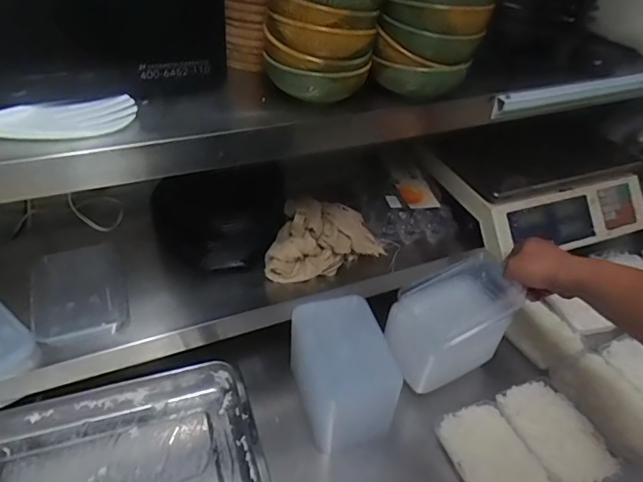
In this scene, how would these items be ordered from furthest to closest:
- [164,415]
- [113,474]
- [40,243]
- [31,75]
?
[40,243] → [164,415] → [113,474] → [31,75]

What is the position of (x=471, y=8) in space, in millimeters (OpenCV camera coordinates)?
(162, -251, 546)

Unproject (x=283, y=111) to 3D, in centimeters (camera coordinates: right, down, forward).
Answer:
(-4.5, -15.1, 59.1)

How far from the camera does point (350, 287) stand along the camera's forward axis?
0.791 m

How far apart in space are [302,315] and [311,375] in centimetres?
8.6

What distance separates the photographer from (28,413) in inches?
27.05

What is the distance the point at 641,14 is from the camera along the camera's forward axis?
26.78 inches

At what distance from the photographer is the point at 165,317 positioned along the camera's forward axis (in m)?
0.772

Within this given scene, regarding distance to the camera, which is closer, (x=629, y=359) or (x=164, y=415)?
(x=164, y=415)

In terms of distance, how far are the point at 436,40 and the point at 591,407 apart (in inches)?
23.61

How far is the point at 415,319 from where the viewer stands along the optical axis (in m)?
0.763

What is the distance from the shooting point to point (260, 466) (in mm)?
670

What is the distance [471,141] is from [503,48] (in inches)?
7.45

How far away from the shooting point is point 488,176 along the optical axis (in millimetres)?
865

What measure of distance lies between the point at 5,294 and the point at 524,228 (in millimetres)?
857

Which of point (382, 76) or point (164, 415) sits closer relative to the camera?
point (382, 76)

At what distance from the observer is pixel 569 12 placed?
68.5cm

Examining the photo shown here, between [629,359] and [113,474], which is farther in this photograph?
[629,359]

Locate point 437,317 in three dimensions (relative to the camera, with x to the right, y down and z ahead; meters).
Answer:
(0.176, 0.115, 0.766)

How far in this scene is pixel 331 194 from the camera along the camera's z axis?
0.906 metres

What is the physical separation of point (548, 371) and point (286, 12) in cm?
68.7

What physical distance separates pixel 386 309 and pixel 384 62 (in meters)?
0.361

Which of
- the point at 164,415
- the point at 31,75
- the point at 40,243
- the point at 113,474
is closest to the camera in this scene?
the point at 31,75
